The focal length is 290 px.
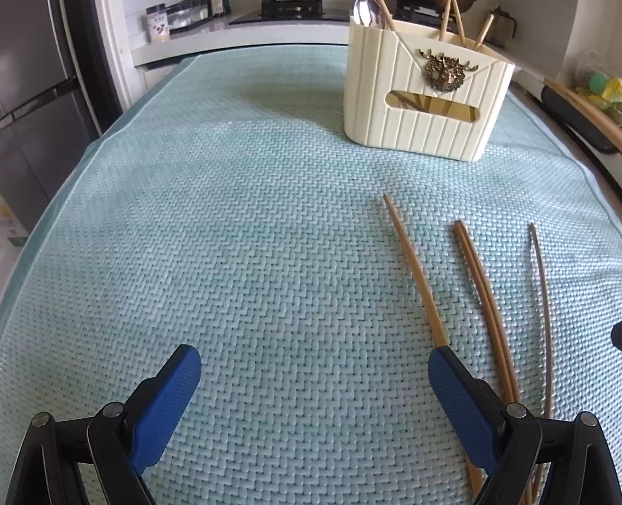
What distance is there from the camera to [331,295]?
0.590 feet

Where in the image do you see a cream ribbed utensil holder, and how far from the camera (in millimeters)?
[424, 96], 228 millimeters

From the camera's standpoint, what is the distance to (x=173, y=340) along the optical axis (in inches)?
6.24

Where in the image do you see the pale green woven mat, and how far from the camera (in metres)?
[220,238], 0.207 metres

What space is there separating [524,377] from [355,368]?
0.117 m

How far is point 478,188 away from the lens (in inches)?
9.88

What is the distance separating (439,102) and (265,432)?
29.2 centimetres

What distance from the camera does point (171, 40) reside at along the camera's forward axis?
53.0 centimetres

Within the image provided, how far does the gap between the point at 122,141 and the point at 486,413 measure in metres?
0.422

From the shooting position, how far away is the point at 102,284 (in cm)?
18.1

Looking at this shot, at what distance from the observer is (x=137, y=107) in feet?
1.245

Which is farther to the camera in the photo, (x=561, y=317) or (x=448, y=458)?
(x=561, y=317)

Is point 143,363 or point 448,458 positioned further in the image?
point 143,363

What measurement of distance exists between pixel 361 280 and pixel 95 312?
7.50 inches

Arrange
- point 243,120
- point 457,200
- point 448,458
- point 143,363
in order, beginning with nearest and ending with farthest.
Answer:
1. point 448,458
2. point 143,363
3. point 457,200
4. point 243,120

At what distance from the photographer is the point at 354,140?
0.930 feet

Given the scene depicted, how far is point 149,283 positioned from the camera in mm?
182

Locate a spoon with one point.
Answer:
[365,10]

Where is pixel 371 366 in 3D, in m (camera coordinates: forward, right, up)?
(0.152, 0.034, -0.063)

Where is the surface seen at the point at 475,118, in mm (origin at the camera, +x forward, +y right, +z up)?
(236, 162, 135)
